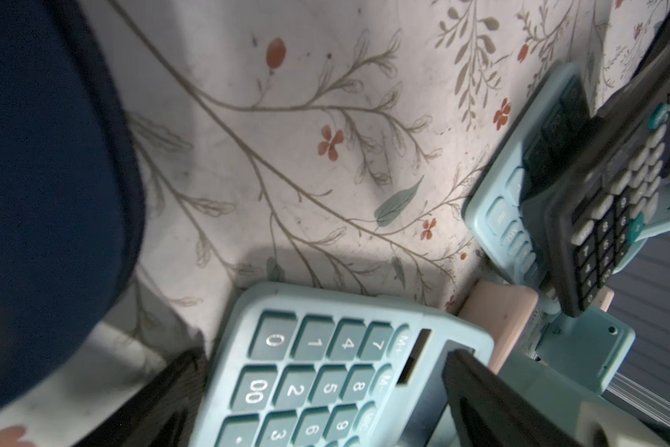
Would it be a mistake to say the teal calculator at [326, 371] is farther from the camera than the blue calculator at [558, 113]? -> Yes.
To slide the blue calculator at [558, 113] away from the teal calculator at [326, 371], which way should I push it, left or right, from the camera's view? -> Right.
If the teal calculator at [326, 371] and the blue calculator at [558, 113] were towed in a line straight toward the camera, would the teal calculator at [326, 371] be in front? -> Yes.
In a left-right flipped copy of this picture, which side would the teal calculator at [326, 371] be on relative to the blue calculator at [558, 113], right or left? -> Right.
